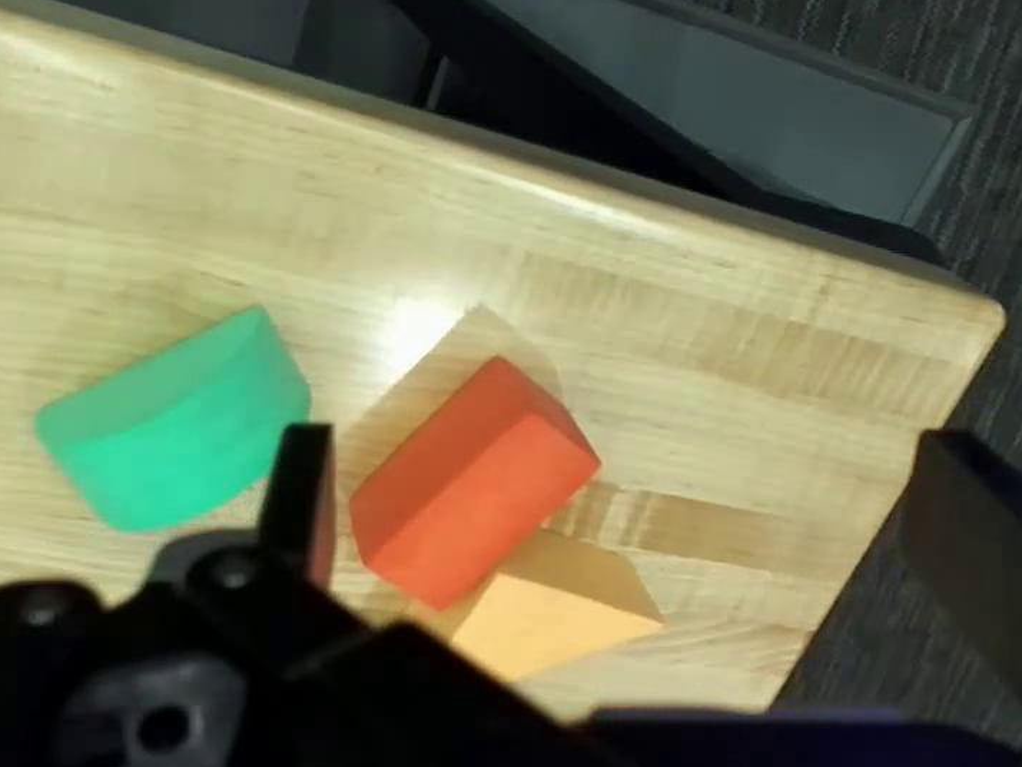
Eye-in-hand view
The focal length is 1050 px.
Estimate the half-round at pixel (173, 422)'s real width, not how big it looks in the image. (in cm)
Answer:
5.3 cm
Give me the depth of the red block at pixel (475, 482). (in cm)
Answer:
33.4 cm
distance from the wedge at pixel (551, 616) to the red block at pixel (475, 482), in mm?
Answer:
62 mm
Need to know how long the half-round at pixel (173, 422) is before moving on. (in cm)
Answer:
7.6 cm
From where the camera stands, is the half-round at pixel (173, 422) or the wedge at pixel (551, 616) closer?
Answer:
The half-round
